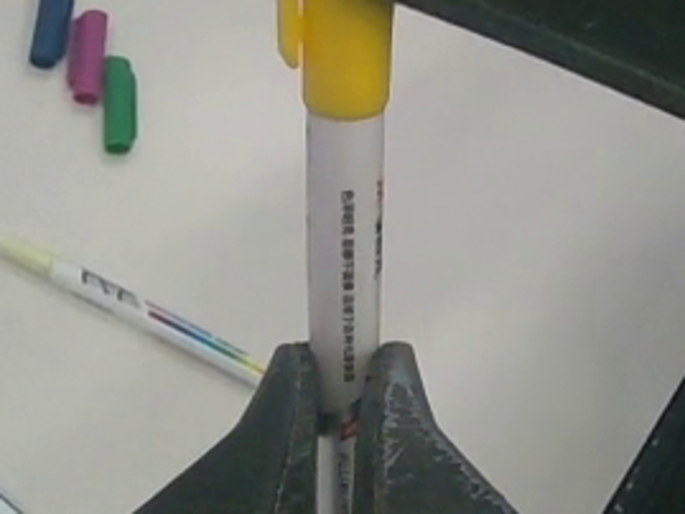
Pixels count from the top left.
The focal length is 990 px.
- In this image, which is closer: point (161,362) or point (592,334)? Reply in plain English.
- Looking at point (161,362) and point (592,334), what sits nearer the lens is point (161,362).
- What is the distance between the camera and point (604,222)? Reply in plain English.
- Point (604,222) has a depth from the camera of 54.9 centimeters.
- What's the z-distance of point (429,77) from the camera? Reply in plain English.
- From where the picture was taken, point (429,77) is about 52.1 centimeters away.
- How far apart are point (429,77) and point (604,222) in real space, point to point? Reply in plain English.
- The 3D distance between point (429,77) and point (604,222) comes to 13.0 centimeters.
- What's the distance to point (123,77) from the camera position? Reply in plain English.
- From the viewpoint of this photo, point (123,77) is 41.3 centimeters away.
- Say which is nearer to the lens: point (199,72) or point (24,431). Reply in plain English.
- When point (199,72) and point (24,431) are compared by distance to the camera, the closer is point (24,431).
